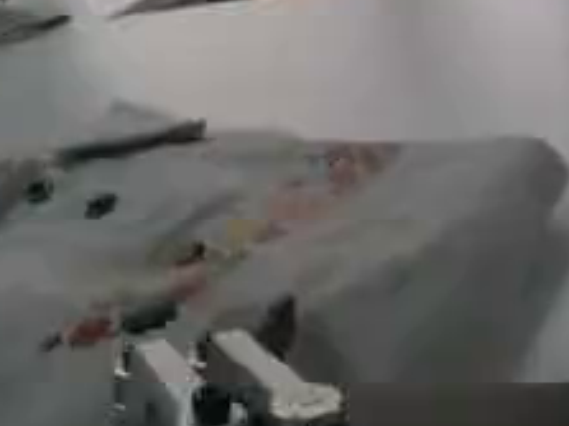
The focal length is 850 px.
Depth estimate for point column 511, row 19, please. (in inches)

about 18.8 in

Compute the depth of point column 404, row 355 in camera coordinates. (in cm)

about 24.1 cm

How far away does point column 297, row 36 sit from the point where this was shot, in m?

about 0.593 m

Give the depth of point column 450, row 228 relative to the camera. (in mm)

about 266 mm

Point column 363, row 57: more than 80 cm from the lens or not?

no

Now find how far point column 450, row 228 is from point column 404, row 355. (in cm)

about 4.7 cm

